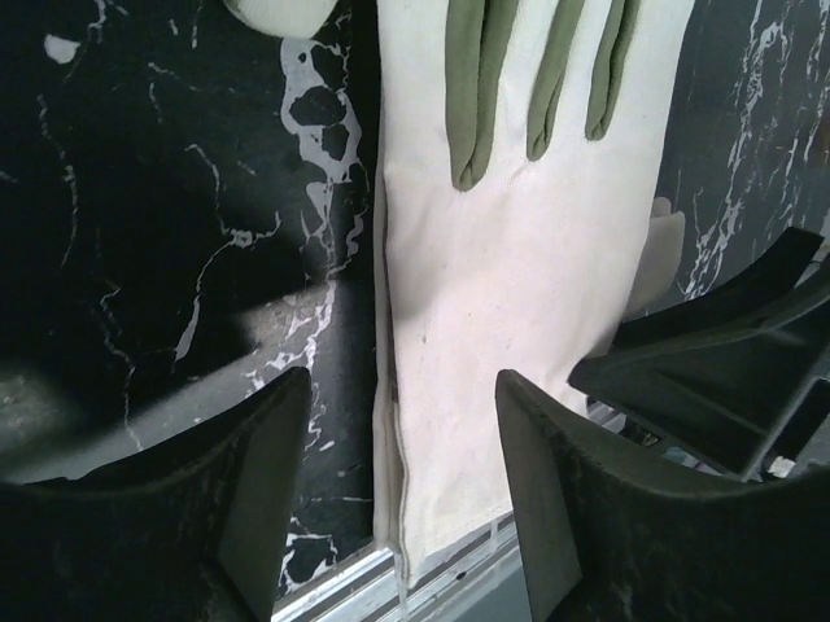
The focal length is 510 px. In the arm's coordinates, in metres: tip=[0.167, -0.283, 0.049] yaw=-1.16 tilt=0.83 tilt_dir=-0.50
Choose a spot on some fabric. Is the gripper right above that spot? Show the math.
Fabric: at (511, 271)
Spot straight below the gripper: (333, 337)
Error right in the picture: about 0.072 m
Error up in the picture: about 0.013 m
Picture right, in the arm's axes = (cos(yaw), sin(yaw)) = (cos(-1.16), sin(-1.16)) = (0.399, -0.917)
Picture up, in the arm's axes = (-sin(yaw), cos(yaw)) = (0.917, 0.399)
Move = error right * picture right + error up * picture up = 0.072 * (0.399, -0.917) + 0.013 * (0.917, 0.399) = (0.041, -0.061) m
New position = tip + move = (0.167, -0.283) + (0.041, -0.061) = (0.208, -0.344) m
Distance to move = sqrt(0.041^2 + (-0.061)^2) = 0.073 m
Lined up (within 0.02 m)? 0.073 >= 0.02, so no
